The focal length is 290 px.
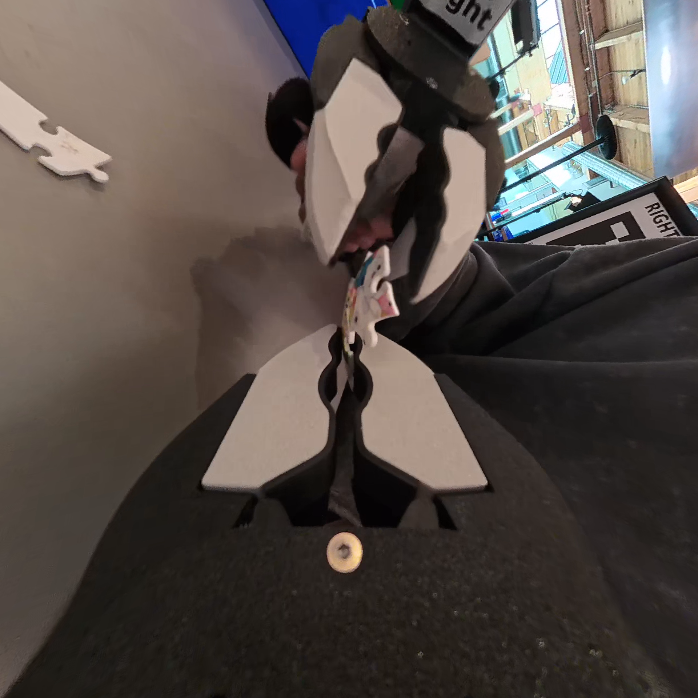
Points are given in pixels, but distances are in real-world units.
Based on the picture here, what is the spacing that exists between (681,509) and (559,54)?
742.3 centimetres

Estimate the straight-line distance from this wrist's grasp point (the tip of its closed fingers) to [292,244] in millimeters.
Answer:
137

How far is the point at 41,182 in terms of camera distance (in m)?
0.117

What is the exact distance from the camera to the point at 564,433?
0.781ft

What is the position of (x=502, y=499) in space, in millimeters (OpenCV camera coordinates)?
(32, 31, 61)

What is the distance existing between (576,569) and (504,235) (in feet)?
13.322

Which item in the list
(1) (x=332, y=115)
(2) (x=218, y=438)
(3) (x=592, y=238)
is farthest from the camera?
(3) (x=592, y=238)

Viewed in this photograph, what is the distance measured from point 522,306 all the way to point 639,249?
11.7 centimetres

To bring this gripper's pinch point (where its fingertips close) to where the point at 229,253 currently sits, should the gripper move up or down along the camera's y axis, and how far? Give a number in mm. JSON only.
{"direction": "up", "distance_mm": 51}

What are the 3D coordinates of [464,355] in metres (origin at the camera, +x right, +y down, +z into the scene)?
(0.130, 0.008, 0.329)

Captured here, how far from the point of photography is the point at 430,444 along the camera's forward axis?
7.2 cm

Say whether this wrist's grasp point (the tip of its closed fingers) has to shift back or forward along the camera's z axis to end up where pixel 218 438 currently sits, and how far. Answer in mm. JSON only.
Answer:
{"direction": "back", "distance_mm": 70}

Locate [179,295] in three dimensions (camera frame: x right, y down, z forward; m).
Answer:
(-0.088, -0.028, 0.152)

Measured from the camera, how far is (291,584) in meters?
0.045

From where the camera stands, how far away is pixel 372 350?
0.348 feet

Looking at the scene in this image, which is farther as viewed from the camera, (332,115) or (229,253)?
(229,253)

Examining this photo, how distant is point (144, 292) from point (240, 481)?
0.118 m

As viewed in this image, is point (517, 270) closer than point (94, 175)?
No

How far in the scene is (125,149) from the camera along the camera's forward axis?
15.0cm

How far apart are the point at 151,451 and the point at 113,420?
19mm

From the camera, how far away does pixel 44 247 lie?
0.369 feet

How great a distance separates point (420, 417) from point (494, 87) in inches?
111.64

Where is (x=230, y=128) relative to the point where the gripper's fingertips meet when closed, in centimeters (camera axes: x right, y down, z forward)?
(-8.8, -15.7, 7.8)

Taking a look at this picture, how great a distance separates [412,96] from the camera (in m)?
0.134

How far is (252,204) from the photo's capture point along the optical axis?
0.218 m

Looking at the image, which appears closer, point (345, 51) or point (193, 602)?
point (193, 602)

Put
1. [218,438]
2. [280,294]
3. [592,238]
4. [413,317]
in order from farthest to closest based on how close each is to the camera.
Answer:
[592,238] → [413,317] → [280,294] → [218,438]
